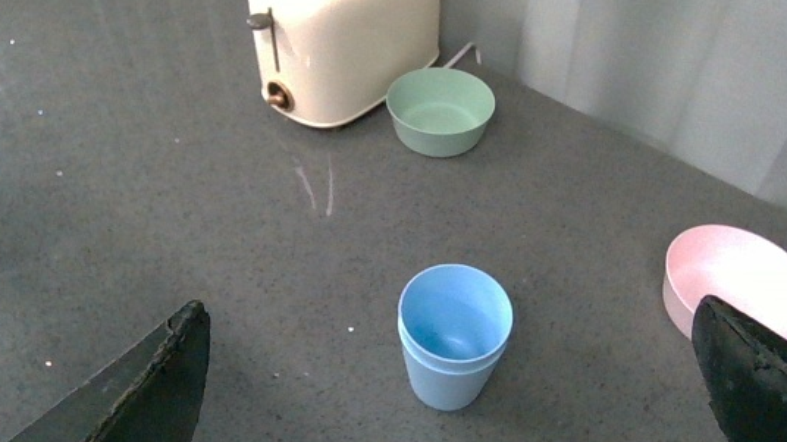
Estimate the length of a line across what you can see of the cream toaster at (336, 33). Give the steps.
Real size ≈ 22.1 cm
Edges: (257, 56), (438, 4)
Size in the image = √((438 − 257)² + (56 − 4)²) = 188 px
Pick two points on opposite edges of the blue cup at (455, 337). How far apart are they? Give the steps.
Real size ≈ 10.6 cm
Edges: (455, 265), (455, 408)
Size in the image = 408 − 265 = 143 px
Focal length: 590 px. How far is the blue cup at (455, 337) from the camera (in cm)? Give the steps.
Depth = focal length × real size / size in the image = 590 × 10.6 / 143 = 43.7 cm
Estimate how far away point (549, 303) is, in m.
0.515
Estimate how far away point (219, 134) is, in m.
0.669
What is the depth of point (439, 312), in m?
0.438
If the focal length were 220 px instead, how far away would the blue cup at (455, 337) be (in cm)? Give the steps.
Depth = focal length × real size / size in the image = 220 × 10.6 / 143 = 16.3 cm
